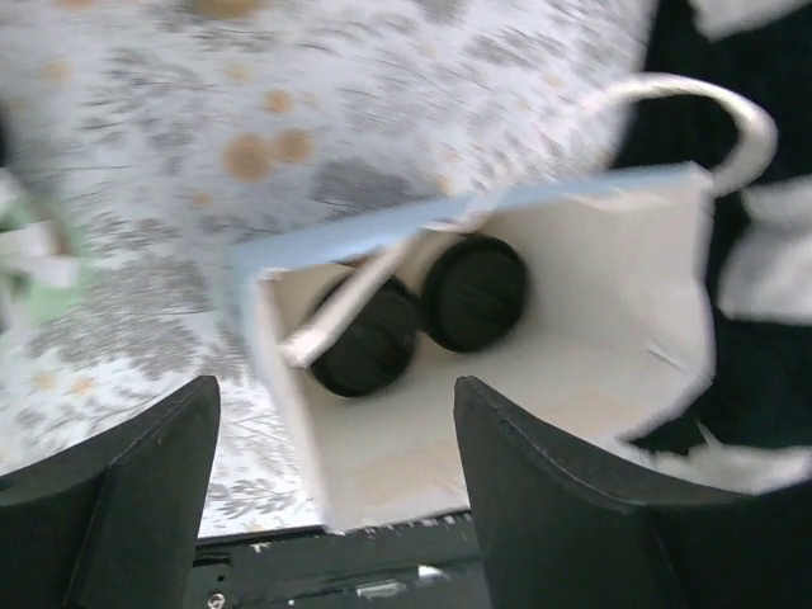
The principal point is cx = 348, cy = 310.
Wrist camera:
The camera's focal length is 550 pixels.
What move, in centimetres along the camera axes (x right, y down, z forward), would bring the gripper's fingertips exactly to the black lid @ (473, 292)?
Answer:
9.1, -3.1, 23.5
